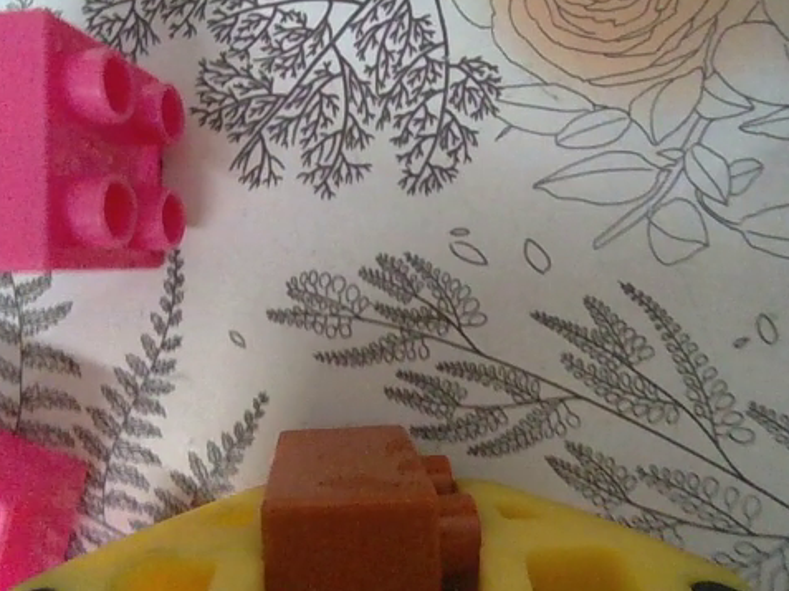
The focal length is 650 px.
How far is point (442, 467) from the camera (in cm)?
9.2
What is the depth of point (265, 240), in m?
0.105
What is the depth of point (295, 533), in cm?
6.8
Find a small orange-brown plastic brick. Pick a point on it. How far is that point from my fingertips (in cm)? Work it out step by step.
Where the fingertips would meet: at (372, 515), depth ≈ 9.3 cm
Small orange-brown plastic brick: at (351, 520), depth ≈ 6.9 cm
Forward = object depth − fingertip depth = 6.9 − 9.3 = -2.4 cm
Right of the fingertips ≈ -0.2 cm
Down from the fingertips ≈ -0.9 cm
Total distance = √(forward² + right² + down²) = √((-2.4)² + (-0.2)² + (-0.9)²) = 2.6 cm
